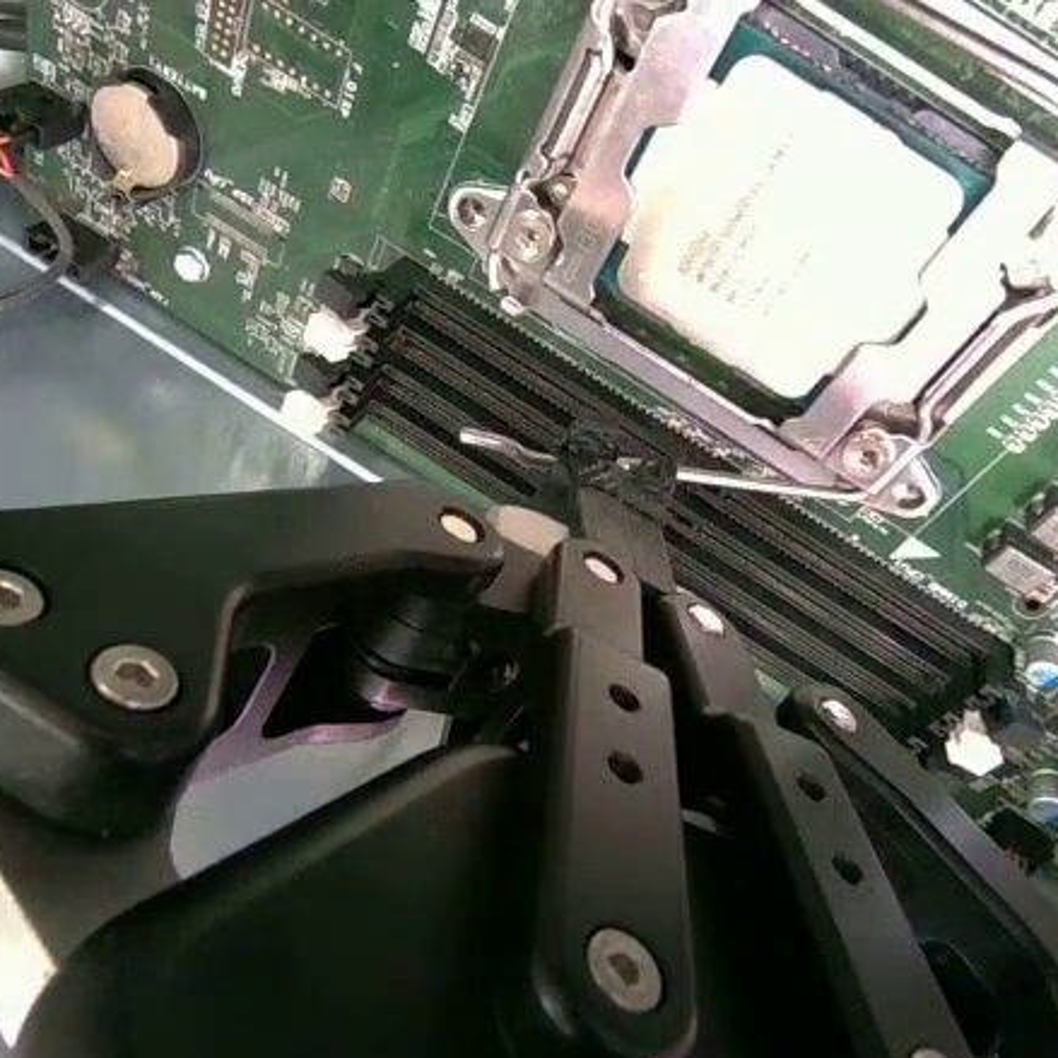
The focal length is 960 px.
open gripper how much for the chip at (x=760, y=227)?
4.9 centimetres
